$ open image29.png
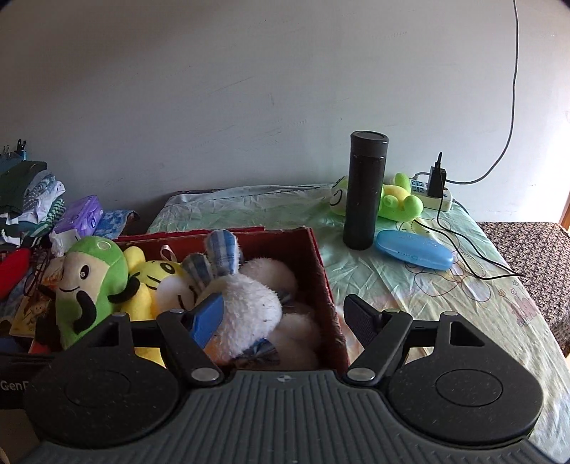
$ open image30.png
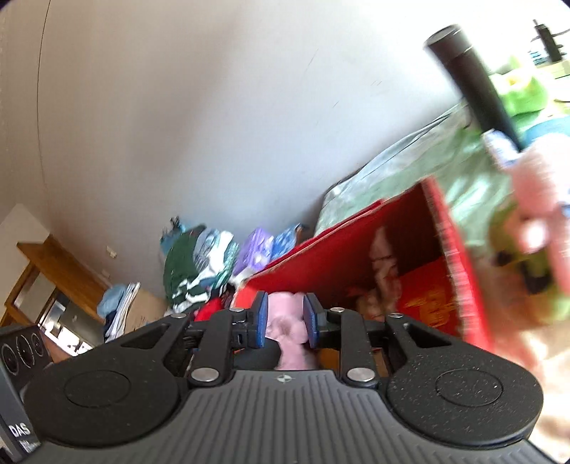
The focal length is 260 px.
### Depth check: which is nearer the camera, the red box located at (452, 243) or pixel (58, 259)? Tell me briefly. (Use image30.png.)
The red box located at (452, 243) is closest.

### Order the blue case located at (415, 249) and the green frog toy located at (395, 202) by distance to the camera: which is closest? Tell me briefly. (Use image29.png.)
Pretty sure it's the blue case.

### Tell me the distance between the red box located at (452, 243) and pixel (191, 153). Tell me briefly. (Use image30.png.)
About 756 millimetres, straight-line.

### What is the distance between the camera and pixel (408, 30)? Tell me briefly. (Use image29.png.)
The depth is 440 millimetres.

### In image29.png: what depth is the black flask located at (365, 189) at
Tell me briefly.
400 millimetres.

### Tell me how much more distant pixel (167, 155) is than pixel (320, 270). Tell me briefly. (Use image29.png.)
Just about 369 millimetres.

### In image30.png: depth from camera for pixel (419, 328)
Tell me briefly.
74 millimetres.

